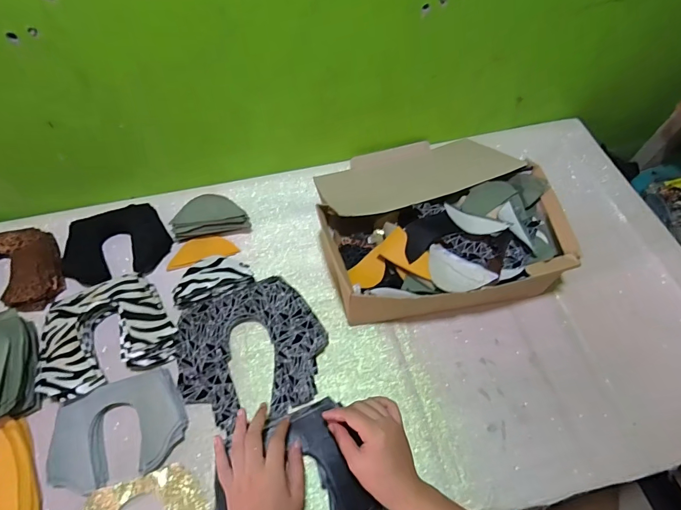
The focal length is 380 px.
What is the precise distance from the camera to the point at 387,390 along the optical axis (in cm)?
53.2

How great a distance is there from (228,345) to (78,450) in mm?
208

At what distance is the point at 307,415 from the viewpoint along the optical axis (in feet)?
1.605

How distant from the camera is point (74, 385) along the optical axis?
48.4 centimetres

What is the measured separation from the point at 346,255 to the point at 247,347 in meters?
0.203

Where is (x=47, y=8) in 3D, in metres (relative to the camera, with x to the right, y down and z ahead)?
(-0.325, -0.274, 0.424)

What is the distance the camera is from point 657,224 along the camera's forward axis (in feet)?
2.137

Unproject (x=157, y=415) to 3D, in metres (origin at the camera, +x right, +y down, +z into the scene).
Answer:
(-0.231, 0.203, 0.484)

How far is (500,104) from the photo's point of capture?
71.5 centimetres

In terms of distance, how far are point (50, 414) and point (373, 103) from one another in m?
0.646

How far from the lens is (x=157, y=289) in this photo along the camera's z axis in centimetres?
59.5

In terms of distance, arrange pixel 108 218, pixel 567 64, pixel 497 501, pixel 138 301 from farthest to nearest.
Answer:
pixel 567 64 > pixel 108 218 > pixel 138 301 > pixel 497 501

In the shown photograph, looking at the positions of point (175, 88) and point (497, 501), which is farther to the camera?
point (175, 88)

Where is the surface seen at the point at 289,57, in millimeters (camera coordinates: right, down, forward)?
(-73, -283, 547)

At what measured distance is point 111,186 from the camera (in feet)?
2.163

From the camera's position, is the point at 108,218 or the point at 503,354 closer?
the point at 503,354

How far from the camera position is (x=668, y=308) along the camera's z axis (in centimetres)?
58.1

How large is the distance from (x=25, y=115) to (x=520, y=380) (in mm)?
774

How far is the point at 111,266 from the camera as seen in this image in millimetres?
618

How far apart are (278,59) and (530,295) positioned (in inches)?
20.40

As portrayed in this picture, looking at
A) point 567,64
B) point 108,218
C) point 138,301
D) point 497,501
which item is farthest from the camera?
point 567,64

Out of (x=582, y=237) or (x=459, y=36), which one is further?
(x=582, y=237)

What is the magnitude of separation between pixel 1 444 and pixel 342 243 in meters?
0.507
